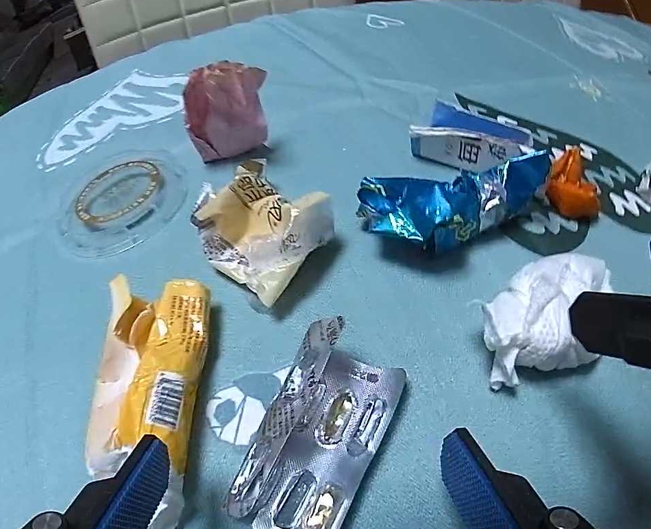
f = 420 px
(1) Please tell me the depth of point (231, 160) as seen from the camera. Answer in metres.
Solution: 0.252
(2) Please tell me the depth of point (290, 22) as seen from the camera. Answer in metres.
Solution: 0.437
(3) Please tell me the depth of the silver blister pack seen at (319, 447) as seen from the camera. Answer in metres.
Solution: 0.136
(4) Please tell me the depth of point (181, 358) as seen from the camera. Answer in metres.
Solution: 0.143
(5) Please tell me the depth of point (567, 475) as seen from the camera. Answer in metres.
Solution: 0.122
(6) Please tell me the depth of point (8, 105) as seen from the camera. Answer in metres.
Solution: 1.824
